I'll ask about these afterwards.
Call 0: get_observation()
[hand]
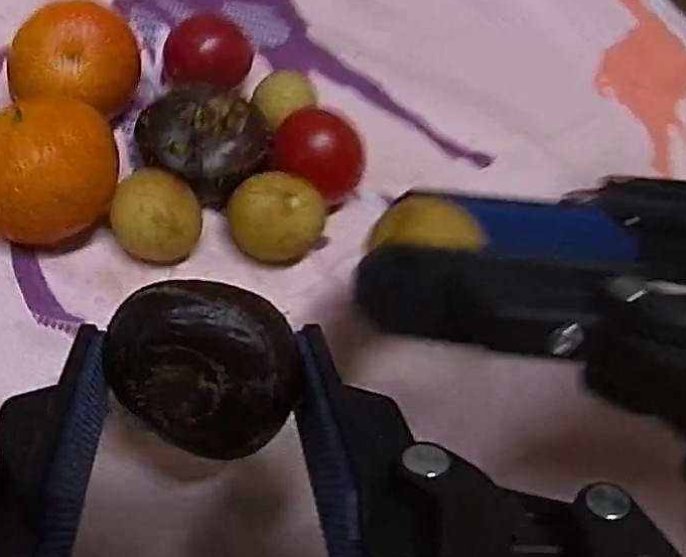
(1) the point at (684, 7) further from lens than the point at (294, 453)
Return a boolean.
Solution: true
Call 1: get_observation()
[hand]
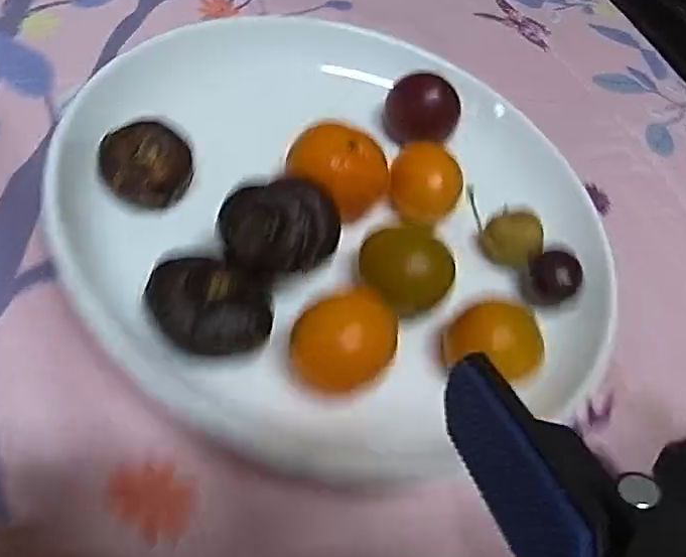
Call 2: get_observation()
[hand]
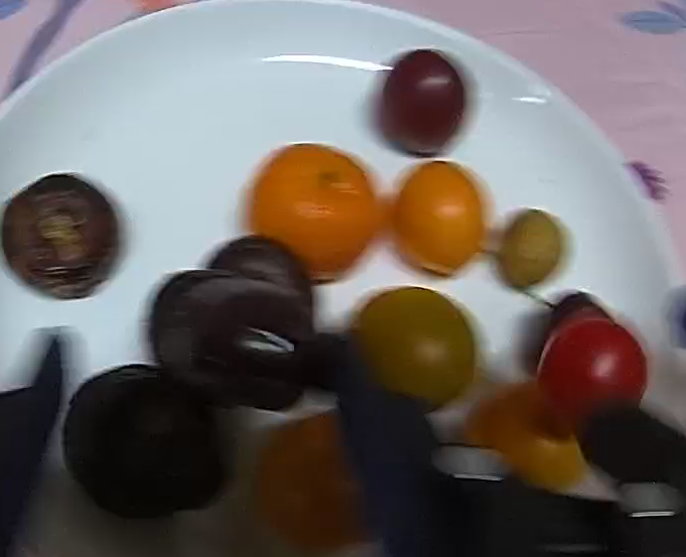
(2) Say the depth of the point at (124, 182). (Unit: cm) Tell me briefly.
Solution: Close to 21.1 centimeters.
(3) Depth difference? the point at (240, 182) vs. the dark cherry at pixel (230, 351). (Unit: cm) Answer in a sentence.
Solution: The point at (240, 182) is farther by 9.2 centimeters.
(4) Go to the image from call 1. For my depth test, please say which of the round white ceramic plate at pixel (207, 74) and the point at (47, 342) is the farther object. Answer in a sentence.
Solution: That would be the round white ceramic plate at pixel (207, 74).
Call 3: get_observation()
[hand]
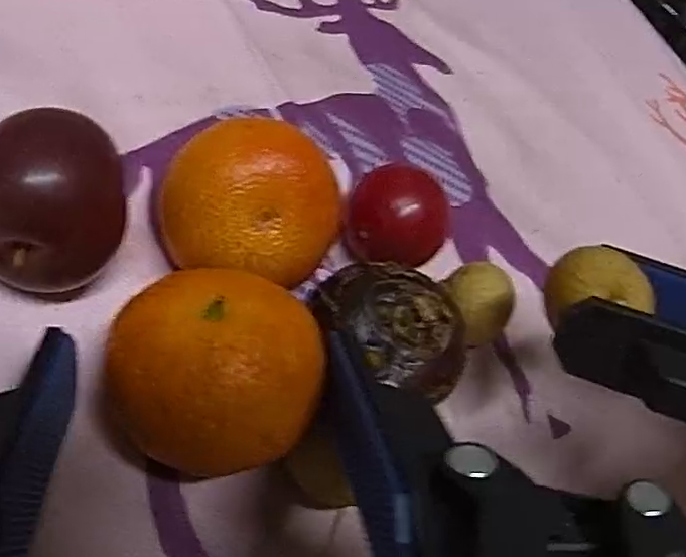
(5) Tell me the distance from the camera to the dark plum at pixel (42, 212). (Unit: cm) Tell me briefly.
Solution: Looks like 10.8 centimeters.
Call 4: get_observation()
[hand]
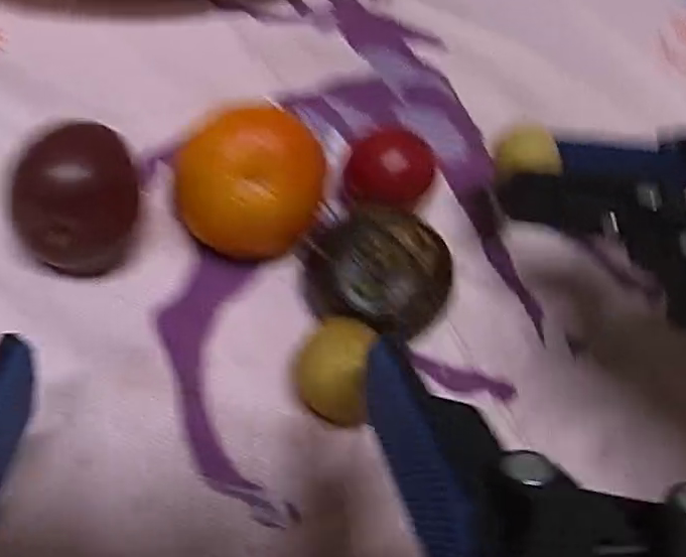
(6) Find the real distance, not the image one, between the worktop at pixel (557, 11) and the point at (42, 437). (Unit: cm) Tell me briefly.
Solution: Somewhere around 33.6 centimeters.
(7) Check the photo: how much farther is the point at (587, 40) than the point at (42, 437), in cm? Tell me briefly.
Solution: 18.3 centimeters more distance.
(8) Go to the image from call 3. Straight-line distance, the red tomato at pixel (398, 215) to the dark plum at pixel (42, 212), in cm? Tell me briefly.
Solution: 9.1 centimeters
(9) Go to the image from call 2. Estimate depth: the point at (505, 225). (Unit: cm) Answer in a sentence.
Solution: The point at (505, 225) sits about 22.1 centimeters away.
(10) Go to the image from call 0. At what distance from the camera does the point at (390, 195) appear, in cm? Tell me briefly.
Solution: Roughly 21.4 centimeters.
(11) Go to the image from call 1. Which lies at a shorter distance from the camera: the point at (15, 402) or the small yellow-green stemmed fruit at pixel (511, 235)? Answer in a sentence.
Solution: Pretty sure it's the point at (15, 402).
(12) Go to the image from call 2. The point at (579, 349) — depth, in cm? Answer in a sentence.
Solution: The camera is 14.6 centimeters from the point at (579, 349).
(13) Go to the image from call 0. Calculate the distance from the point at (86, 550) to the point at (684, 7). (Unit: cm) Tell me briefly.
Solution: Estimated: 135.0 centimeters.
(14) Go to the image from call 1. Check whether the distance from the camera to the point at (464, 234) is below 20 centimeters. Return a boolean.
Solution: false
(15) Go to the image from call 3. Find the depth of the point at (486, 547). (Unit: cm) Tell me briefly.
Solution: Estimated at 7.1 centimeters.
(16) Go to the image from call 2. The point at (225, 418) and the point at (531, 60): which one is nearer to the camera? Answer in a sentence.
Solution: That would be the point at (225, 418).
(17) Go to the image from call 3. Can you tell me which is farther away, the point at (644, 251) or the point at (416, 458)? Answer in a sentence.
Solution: That's the point at (644, 251).
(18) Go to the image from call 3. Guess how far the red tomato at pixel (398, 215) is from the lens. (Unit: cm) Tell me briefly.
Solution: Roughly 16.4 centimeters from the viewpoint.
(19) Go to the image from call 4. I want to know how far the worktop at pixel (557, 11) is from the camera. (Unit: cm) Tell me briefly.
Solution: Somewhere near 32.5 centimeters.
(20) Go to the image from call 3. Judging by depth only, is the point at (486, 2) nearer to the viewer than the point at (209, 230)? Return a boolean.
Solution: false
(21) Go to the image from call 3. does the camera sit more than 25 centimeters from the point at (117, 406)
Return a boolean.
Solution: false
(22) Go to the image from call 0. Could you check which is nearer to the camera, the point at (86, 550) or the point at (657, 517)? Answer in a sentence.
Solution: The point at (86, 550) is closer.
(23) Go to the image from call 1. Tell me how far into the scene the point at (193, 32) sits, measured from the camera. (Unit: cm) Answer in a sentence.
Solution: It's about 29.2 centimeters away.
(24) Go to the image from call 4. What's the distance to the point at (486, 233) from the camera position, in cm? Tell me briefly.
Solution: 21.1 centimeters from the camera.
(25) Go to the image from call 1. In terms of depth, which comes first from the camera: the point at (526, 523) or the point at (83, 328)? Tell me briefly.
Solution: Looks like the point at (526, 523).
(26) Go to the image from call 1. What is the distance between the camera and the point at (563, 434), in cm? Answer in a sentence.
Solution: I'd say 9.3 centimeters.
